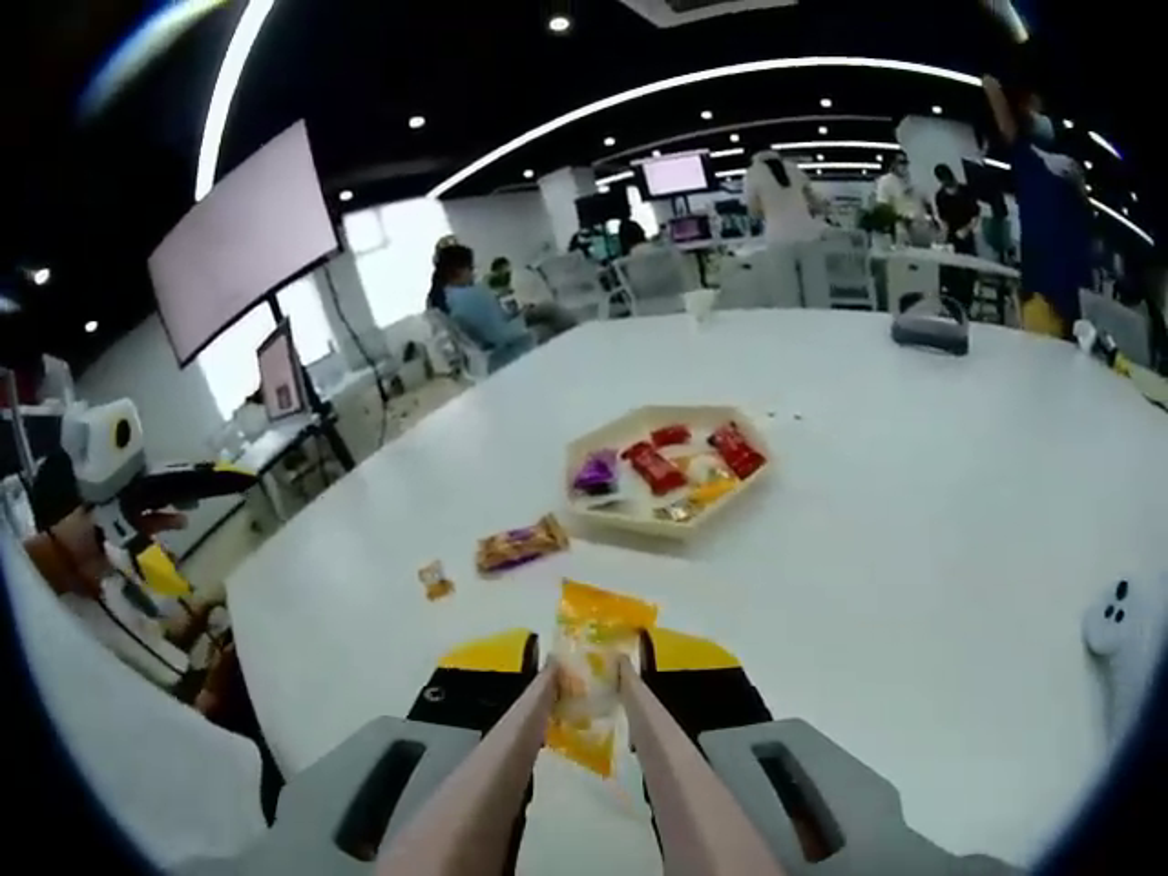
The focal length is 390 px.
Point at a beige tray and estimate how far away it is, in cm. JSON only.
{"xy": [626, 429], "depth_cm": 40.6}
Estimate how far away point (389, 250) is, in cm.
395.5
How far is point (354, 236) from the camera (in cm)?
354.0
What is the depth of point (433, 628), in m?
0.277
